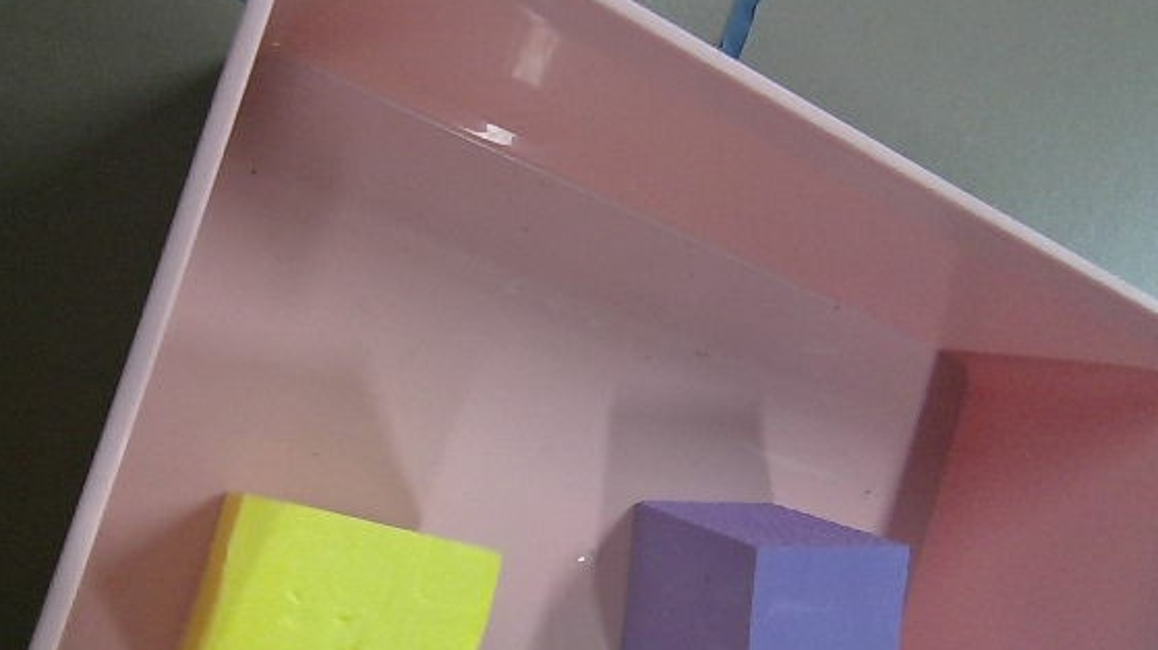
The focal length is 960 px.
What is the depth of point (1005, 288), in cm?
28.5
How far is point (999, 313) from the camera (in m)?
0.31
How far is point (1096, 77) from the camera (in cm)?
40.8
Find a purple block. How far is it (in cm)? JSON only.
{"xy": [765, 605], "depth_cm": 27.2}
